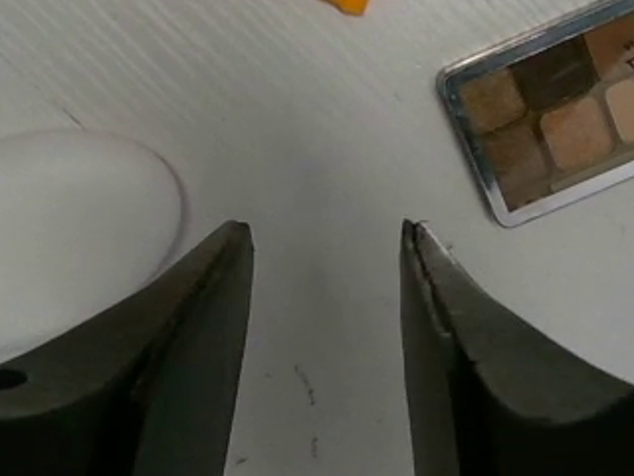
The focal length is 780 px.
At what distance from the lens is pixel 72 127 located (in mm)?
240

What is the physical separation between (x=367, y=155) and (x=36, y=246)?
0.102 metres

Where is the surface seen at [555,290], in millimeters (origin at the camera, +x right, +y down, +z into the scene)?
(77, 17, 250)

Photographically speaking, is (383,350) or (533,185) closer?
(533,185)

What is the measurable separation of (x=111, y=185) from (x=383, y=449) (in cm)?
12.7

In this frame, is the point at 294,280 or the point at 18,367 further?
the point at 294,280

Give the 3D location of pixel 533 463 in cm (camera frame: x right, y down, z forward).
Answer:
(1.3, 1.3, 4.7)

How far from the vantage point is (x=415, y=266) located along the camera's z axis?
4.75 inches

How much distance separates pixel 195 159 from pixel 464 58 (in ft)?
0.289

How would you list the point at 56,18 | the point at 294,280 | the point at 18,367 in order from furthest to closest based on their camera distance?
1. the point at 294,280
2. the point at 56,18
3. the point at 18,367

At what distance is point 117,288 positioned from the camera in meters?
0.241

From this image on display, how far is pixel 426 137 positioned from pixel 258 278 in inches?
2.77

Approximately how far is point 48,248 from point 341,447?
117 mm

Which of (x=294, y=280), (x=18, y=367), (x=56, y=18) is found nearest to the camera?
(x=18, y=367)

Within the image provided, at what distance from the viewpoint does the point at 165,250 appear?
0.791 feet

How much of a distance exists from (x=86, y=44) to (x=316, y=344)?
0.119 metres

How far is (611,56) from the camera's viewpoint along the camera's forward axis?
220mm

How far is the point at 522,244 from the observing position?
0.806 ft

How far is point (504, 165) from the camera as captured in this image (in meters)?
0.232

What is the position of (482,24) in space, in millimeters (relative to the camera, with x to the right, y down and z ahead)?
(49, -63, 224)

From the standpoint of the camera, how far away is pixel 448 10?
0.730ft

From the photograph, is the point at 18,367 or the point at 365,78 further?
the point at 365,78

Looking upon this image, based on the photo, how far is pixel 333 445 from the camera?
10.73 inches
